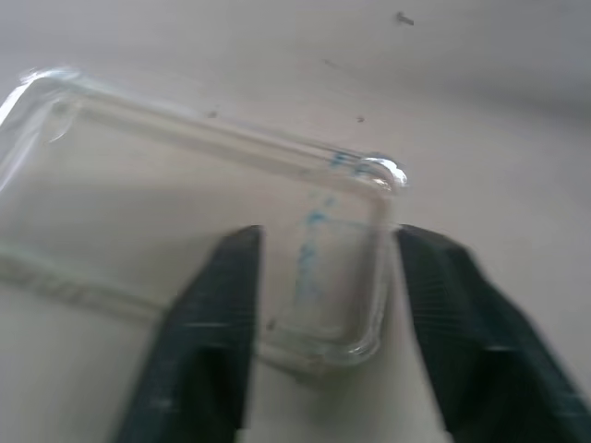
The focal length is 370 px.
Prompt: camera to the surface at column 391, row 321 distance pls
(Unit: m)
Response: 0.108 m

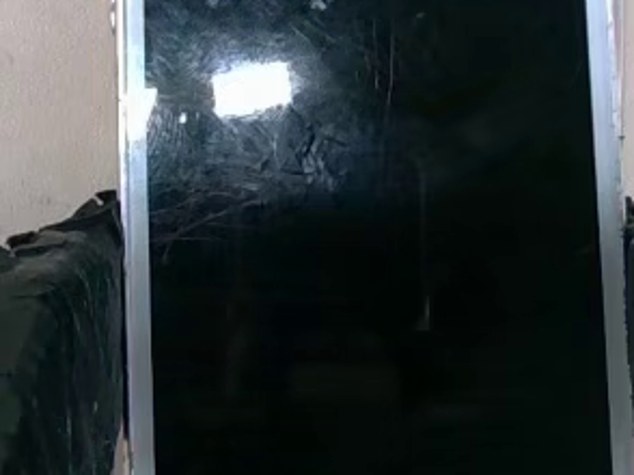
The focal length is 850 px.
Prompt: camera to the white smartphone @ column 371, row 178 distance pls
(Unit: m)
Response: 0.092 m

